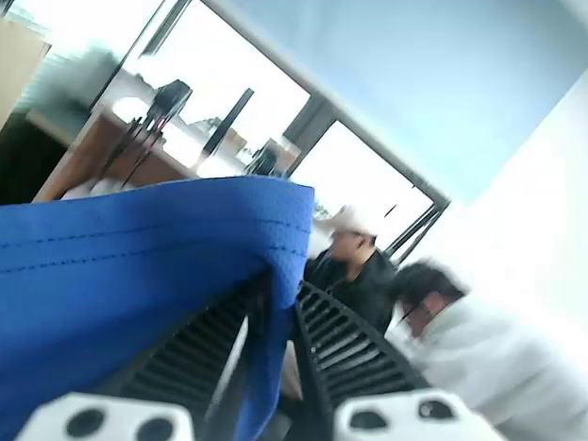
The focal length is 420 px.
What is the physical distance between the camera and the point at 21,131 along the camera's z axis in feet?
6.514

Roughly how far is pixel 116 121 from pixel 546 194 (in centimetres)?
225.0

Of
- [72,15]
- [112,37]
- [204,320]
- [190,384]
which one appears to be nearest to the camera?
[190,384]

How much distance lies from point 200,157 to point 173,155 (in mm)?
271

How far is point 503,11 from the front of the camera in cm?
211.6

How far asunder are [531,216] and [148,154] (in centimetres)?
210.5

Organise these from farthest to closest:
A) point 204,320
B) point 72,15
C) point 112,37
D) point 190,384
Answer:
point 112,37
point 72,15
point 204,320
point 190,384

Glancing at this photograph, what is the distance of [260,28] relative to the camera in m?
2.245

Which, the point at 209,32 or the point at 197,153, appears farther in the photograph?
the point at 209,32

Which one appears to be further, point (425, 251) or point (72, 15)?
point (425, 251)

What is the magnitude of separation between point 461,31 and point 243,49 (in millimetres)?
1158

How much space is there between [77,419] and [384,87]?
2.379 meters

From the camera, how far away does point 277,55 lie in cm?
227.3

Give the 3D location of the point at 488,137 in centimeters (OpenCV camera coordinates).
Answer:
(106.1, -45.3, 231.0)

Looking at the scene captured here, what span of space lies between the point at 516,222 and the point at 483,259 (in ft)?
0.921

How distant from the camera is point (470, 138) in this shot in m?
2.318

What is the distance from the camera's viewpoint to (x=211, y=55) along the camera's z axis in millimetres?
2430

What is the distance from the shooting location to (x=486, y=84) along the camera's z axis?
2.224m

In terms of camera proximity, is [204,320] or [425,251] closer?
[204,320]

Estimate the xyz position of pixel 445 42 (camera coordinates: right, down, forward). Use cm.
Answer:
(78.1, -91.2, 217.8)

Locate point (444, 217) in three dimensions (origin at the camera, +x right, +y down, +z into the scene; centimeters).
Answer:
(87.9, -1.7, 247.8)

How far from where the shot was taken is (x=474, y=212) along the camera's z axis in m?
2.461

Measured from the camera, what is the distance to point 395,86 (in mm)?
2263
